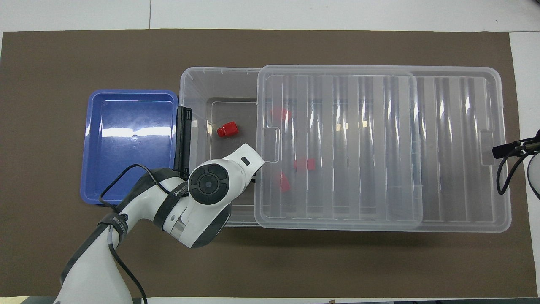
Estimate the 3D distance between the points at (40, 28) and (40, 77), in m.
0.169
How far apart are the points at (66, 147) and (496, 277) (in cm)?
130.2
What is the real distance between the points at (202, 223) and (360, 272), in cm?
52.7
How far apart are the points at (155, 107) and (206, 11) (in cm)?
34.4
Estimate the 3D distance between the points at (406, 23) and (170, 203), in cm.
87.4
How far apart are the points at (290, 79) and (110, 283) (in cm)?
54.0
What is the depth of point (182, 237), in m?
0.525
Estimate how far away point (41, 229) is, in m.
0.834
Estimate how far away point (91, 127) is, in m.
0.842
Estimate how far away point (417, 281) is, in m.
0.814
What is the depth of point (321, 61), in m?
0.888
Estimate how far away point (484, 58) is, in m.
0.886
